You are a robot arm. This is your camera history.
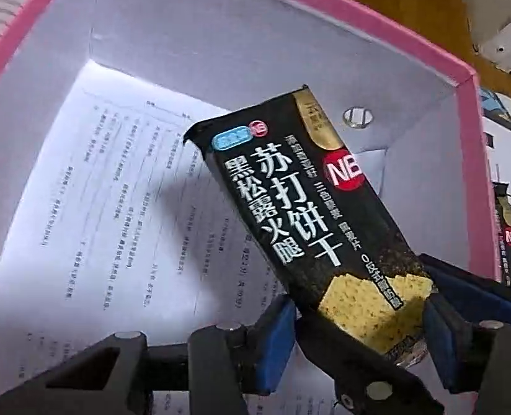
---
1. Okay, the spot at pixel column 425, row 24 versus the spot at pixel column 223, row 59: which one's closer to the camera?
the spot at pixel column 223, row 59
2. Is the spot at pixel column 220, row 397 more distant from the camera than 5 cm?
yes
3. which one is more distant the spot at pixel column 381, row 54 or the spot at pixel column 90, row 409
the spot at pixel column 381, row 54
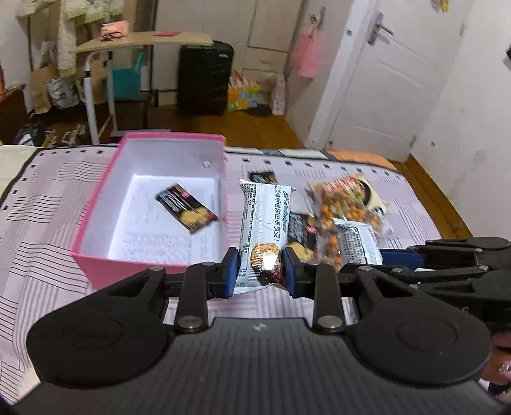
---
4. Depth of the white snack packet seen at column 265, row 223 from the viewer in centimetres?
15.3 cm
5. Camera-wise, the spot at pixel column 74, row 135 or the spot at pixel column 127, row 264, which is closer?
the spot at pixel column 127, row 264
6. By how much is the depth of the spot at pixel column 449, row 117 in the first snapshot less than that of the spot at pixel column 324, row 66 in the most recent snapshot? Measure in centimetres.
99.8 cm
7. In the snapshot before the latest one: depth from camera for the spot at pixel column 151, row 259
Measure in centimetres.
22.8 cm
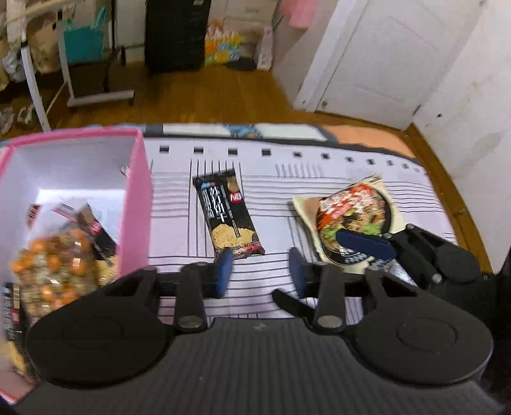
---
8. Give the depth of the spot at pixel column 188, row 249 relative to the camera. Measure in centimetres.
26.4 cm
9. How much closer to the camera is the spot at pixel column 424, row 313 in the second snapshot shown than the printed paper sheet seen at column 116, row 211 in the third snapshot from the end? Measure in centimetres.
17.9 cm
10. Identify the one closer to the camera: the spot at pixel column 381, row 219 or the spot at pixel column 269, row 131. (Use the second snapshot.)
the spot at pixel column 381, row 219
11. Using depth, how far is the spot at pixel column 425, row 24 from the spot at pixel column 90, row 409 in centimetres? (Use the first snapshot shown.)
129.1 cm
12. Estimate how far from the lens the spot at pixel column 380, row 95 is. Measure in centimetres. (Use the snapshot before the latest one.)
128.9 cm
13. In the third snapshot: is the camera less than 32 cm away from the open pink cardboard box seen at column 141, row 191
yes
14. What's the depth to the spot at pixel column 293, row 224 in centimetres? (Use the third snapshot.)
31.4 cm
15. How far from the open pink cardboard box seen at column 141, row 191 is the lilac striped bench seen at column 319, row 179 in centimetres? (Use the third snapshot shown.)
26.5 cm
